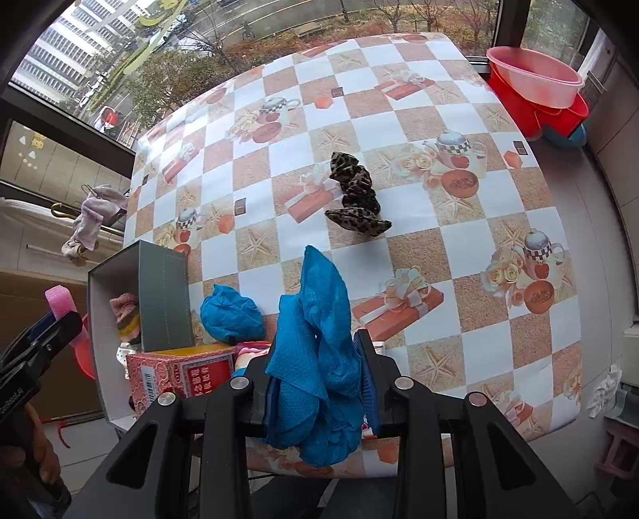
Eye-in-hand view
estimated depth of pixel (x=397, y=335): 26cm
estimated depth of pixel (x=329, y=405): 9cm
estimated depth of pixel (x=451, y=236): 26cm
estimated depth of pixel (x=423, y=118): 28cm
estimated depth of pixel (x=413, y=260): 27cm
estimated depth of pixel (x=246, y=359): 23cm
